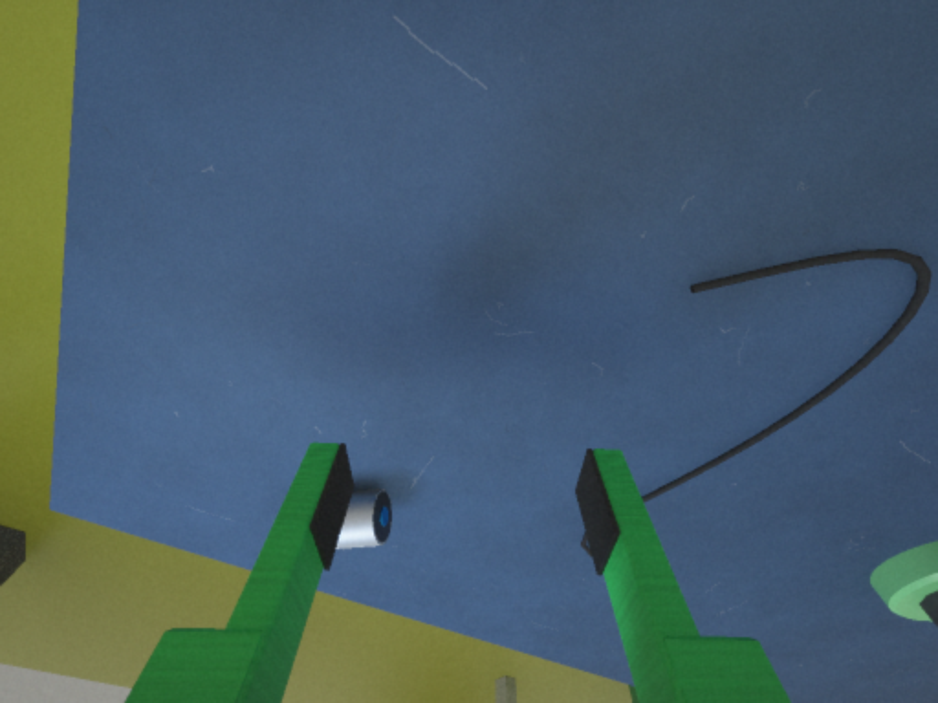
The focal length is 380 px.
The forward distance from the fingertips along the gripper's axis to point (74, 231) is 0.070 m.
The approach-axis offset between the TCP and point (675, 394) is 0.064 m.
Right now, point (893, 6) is 0.188 m from the gripper tips.
